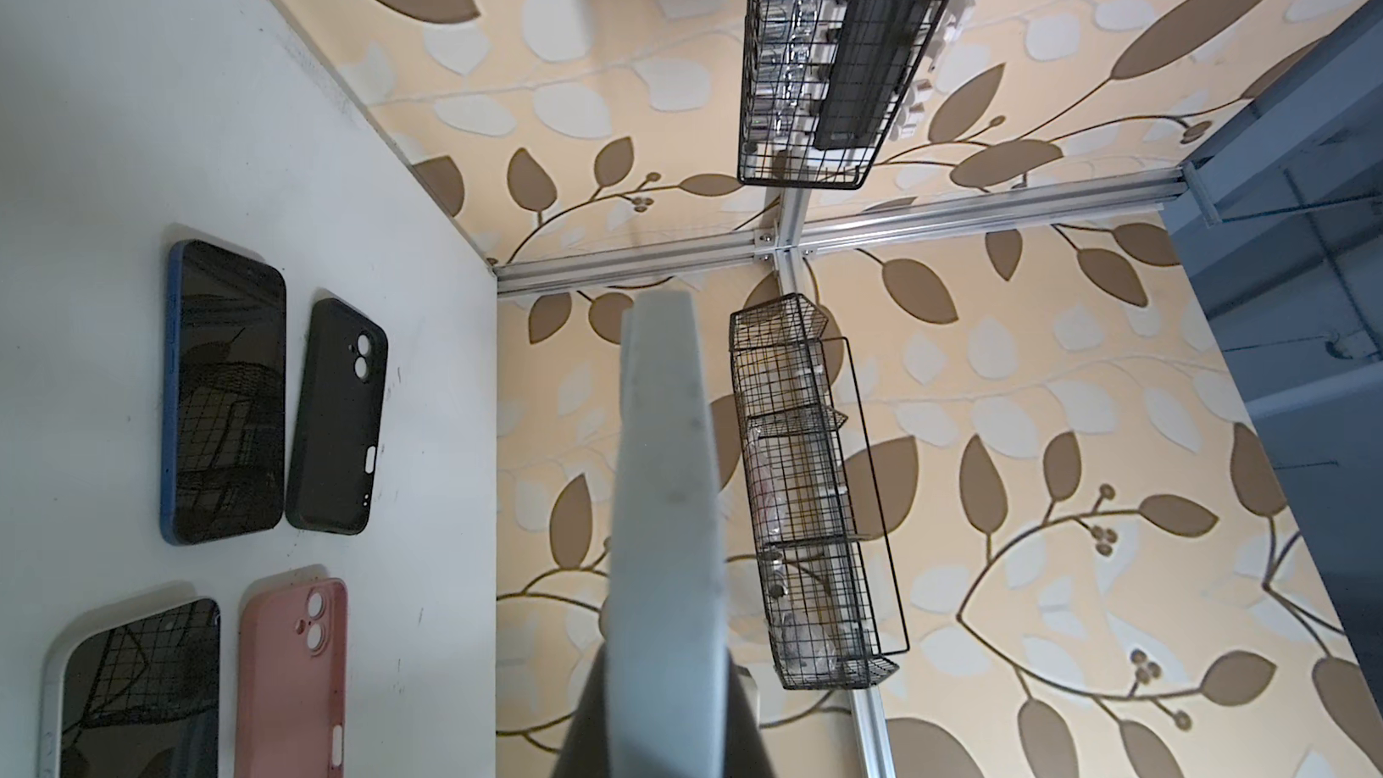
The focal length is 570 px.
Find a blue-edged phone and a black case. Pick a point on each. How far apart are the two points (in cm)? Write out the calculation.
Blue-edged phone: at (226, 390), depth: about 31.2 cm
Black case: at (336, 418), depth: about 40.1 cm
Difference in the image plane: about 2.6 cm
Depth difference = 40.1 - 31.2 = 8.9 cm
Distance = sqrt(difference in the image plane^2 + depth difference^2) = sqrt(2.6^2 + 8.9^2) = 9.3 cm
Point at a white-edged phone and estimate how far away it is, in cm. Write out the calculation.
Pixel: (135, 733)
Opposite edges: (40, 722), (218, 725)
Size in pixels = sqrt((218 - 40)^2 + (725 - 722)^2) = 178 px
Physical size: about 7.3 cm
Distance from the camera = focal length * physical size / size in pixels = 570 * 7.3 / 178 = 23.4 cm
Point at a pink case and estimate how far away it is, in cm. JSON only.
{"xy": [294, 716], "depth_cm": 33.7}
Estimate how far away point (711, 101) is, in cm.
57.3
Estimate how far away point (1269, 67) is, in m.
0.610
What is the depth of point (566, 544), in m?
0.732
